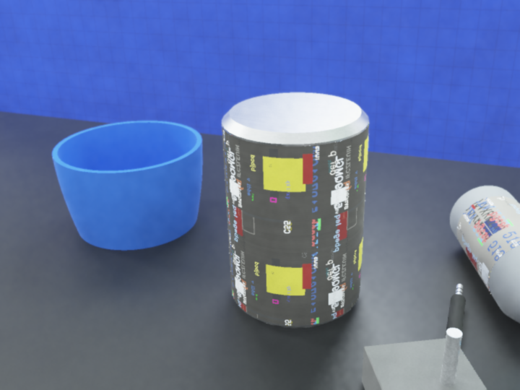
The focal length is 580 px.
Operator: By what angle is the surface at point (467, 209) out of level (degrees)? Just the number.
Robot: 52
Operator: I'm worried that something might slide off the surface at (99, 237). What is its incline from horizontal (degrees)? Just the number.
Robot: 78
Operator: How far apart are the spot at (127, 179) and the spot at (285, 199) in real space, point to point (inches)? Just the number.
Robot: 5.0
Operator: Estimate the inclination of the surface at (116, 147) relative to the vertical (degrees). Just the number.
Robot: 5
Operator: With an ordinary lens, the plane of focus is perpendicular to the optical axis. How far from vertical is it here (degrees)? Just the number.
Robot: 26
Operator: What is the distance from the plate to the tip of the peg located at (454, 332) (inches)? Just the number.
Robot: 1.0
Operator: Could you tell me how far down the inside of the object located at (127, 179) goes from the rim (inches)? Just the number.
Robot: 2.1
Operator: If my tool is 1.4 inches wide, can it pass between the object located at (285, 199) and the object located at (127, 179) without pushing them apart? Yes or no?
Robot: yes
